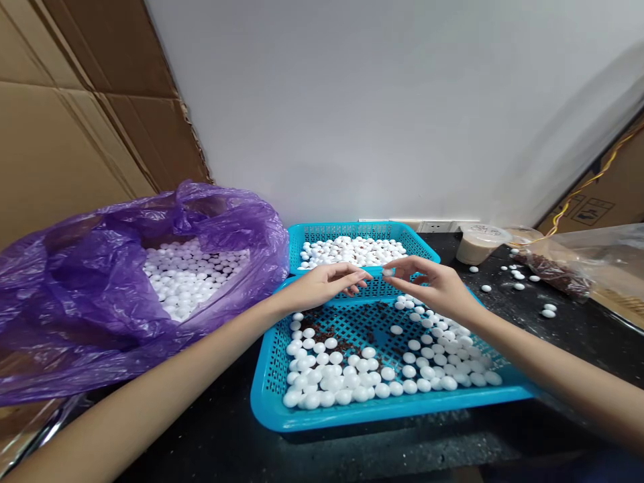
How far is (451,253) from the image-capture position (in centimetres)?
48.3

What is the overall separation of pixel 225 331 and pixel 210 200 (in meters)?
0.362

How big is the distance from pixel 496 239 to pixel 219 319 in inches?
19.03

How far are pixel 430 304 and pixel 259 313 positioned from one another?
189mm

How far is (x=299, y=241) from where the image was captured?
0.499m

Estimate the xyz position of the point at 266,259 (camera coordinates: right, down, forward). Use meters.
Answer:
(-0.066, 0.029, 0.274)

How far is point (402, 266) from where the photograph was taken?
276 millimetres

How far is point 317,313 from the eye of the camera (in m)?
0.336

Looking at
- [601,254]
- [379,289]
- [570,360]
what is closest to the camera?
[570,360]

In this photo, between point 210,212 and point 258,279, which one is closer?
point 258,279

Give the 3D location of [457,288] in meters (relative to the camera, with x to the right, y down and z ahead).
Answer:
(0.155, 0.072, 0.230)

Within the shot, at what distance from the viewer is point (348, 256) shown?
425mm

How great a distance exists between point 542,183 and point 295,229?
622mm

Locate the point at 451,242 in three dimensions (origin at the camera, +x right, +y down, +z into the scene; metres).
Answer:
(0.352, 0.002, 0.544)

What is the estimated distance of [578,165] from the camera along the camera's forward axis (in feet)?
1.421

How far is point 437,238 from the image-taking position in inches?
22.11

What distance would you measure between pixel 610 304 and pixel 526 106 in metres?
0.519

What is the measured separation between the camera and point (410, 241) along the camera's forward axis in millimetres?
464

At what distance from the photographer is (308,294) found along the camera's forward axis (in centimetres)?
24.9

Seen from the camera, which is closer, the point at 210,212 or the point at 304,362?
the point at 304,362

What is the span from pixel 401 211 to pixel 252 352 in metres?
0.493

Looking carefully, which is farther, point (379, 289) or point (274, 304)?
point (379, 289)

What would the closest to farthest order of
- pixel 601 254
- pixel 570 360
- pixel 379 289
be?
pixel 570 360, pixel 379 289, pixel 601 254
